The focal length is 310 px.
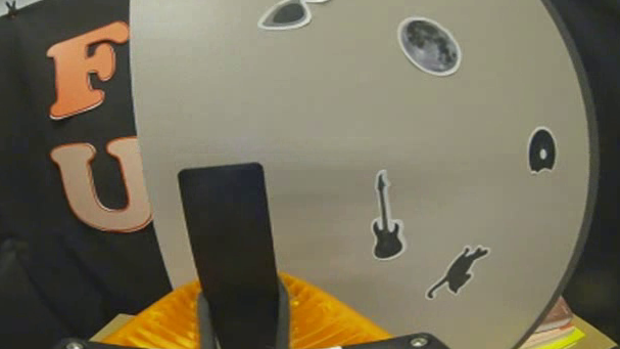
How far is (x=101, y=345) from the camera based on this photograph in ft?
0.209

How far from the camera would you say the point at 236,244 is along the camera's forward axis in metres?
0.115

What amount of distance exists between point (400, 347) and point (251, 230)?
0.247ft

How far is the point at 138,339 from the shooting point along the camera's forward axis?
0.079 metres

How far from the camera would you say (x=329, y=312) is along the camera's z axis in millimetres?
109

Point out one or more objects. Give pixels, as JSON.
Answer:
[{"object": "pale grey cabinet door", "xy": [363, 115]}, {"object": "moon", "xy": [431, 46]}, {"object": "guitar", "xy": [386, 220]}]

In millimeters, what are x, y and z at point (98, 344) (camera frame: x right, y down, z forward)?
(-61, 62, 63)

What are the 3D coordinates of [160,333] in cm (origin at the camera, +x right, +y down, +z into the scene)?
(-4.9, 6.5, 8.6)

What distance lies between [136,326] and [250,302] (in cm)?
4.9

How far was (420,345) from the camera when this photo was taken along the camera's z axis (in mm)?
77

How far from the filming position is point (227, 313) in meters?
0.116

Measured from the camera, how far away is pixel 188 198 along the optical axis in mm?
109

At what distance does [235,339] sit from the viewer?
0.387ft
